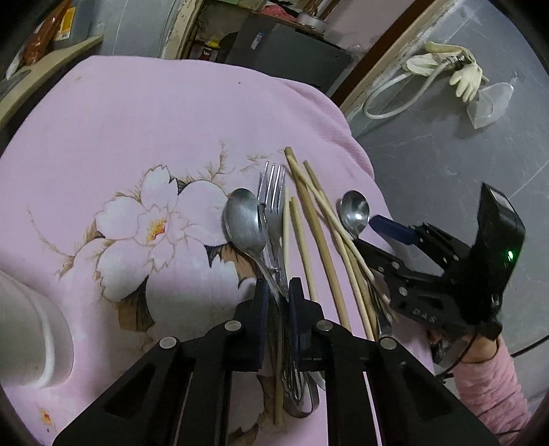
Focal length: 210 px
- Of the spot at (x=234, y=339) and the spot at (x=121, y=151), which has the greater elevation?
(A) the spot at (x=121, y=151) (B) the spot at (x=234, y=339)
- B
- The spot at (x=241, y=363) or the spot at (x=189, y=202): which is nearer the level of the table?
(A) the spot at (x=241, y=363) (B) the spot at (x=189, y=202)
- B
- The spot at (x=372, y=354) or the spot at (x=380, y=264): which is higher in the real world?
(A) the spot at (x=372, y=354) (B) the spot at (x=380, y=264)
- A
